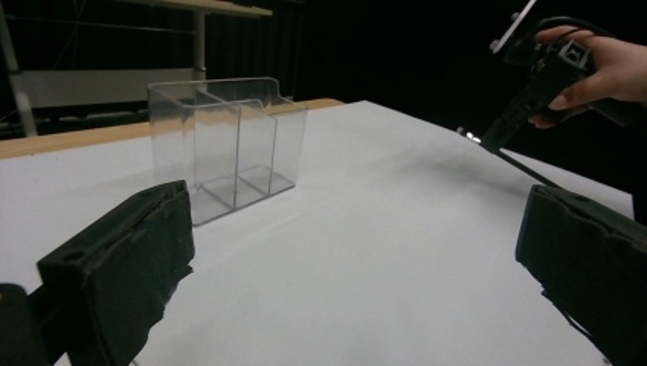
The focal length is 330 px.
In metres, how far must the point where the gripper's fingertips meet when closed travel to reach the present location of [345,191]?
0.258

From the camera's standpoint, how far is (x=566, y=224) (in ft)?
0.239

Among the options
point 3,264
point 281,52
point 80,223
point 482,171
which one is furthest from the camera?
point 281,52

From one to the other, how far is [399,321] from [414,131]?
0.453 m

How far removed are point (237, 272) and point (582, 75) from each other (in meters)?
0.392

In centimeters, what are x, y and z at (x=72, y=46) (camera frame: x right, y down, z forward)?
(-138.7, -75.6, 181.3)

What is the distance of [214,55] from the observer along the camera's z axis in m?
2.330

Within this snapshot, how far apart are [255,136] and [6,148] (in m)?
0.309

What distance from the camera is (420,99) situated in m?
0.900

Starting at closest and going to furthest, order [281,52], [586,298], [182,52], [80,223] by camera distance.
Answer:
[586,298], [80,223], [182,52], [281,52]

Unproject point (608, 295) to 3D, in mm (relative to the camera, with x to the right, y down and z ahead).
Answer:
(55, 22, 64)

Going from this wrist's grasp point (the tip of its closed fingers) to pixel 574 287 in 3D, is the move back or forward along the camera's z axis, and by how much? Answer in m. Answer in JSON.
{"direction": "back", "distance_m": 0.042}

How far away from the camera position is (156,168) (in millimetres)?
280

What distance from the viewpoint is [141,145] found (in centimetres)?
38.6

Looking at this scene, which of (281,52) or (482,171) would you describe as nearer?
(482,171)

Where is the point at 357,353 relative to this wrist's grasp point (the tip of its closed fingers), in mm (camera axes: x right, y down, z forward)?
(11, 93, 82)

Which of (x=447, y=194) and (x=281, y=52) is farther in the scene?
(x=281, y=52)

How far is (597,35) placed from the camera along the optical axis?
34.8cm

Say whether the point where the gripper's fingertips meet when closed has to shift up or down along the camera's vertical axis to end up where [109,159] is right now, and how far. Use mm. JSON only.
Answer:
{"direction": "up", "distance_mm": 33}

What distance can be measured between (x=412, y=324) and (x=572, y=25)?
37.7cm

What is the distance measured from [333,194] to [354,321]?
16.5 cm

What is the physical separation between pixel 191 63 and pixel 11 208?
7.425 feet

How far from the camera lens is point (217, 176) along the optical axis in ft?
0.886

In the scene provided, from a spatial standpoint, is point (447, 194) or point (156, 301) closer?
point (156, 301)

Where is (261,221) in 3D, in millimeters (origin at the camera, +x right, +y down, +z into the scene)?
(-55, 34, 295)

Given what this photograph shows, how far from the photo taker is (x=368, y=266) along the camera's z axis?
10.47 inches

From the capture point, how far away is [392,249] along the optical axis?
0.291 meters
